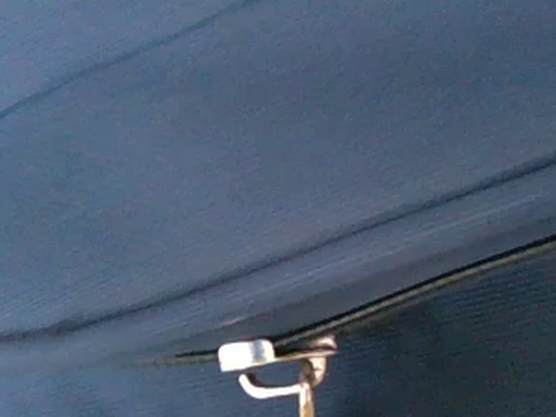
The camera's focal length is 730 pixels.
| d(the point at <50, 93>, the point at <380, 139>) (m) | 0.050 |
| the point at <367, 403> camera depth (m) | 0.099 |
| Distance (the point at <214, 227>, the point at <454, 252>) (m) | 0.032 |
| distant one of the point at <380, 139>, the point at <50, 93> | point at <50, 93> |
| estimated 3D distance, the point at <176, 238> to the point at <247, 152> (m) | 0.016 |
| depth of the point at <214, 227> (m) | 0.097 |
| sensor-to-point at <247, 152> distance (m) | 0.095 |
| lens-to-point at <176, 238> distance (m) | 0.099 |
